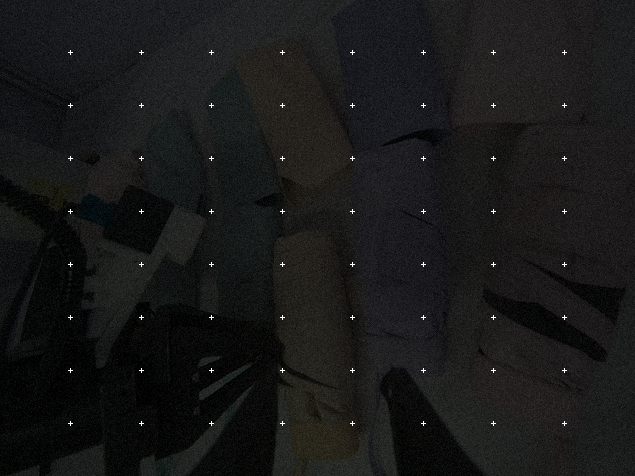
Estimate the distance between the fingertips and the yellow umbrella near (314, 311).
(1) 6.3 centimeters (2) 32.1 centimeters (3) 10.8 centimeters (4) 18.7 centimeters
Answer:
3
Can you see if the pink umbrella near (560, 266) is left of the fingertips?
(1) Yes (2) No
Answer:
2
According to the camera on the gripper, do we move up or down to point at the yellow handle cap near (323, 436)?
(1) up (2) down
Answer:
2
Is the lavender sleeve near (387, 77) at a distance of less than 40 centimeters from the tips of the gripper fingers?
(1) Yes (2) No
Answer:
1
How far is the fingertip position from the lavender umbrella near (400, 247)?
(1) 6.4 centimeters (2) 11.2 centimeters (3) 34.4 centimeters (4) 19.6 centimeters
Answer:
2
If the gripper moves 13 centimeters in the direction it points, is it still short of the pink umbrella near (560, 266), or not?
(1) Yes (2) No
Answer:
2
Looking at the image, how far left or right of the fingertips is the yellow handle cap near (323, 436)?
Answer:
0.6 centimeters to the left
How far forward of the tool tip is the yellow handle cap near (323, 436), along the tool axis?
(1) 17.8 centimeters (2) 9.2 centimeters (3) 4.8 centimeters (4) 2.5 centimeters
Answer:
3
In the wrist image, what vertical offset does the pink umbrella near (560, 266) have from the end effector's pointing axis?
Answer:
0.7 centimeters up
